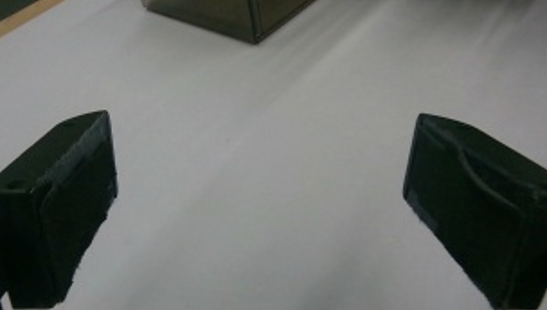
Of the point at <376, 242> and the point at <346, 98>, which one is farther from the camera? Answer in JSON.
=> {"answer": "point at <346, 98>"}
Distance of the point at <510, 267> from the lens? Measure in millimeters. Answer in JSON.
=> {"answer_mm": 78}
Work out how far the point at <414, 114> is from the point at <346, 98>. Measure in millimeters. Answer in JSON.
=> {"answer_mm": 37}
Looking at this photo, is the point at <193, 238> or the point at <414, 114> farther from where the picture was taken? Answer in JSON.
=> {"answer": "point at <414, 114>"}
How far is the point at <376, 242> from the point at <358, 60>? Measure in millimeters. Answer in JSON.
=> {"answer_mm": 126}
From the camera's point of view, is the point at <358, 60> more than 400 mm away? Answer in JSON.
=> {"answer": false}
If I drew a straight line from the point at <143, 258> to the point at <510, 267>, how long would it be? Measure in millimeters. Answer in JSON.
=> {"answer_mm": 139}
